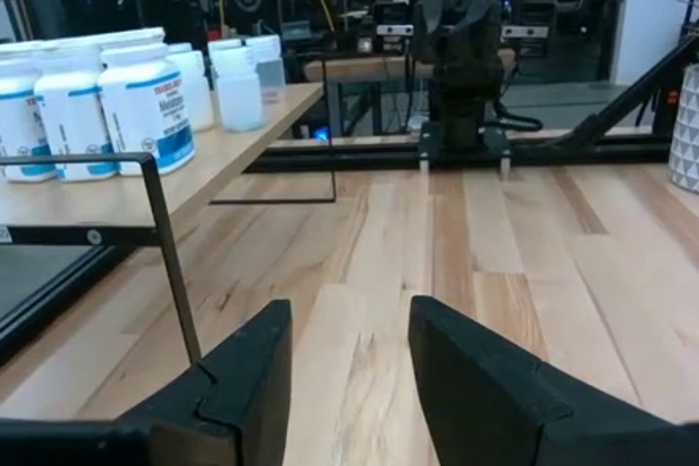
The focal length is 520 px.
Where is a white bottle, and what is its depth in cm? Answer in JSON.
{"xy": [140, 81], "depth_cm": 28.1}
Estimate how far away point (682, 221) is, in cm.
50.3
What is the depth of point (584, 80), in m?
4.57
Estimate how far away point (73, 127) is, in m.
0.29
